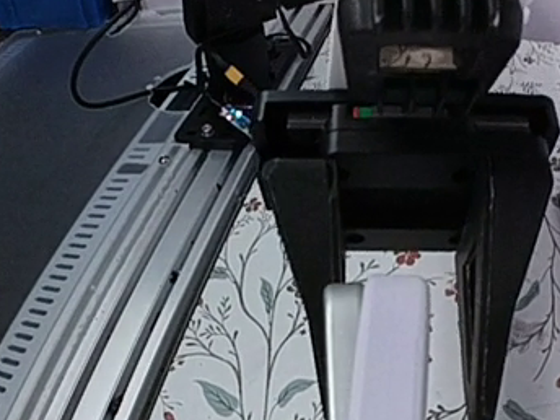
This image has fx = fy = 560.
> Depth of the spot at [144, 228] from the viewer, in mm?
The camera is 432 mm from the spot at [144, 228].
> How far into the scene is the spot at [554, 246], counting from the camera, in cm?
I'd say 35.6 cm.
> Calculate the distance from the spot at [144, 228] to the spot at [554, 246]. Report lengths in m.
They're about 0.309 m apart.
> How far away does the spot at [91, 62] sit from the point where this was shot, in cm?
About 67.8 cm.
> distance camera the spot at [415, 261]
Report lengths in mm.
Around 368 mm.
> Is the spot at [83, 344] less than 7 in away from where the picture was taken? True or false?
false
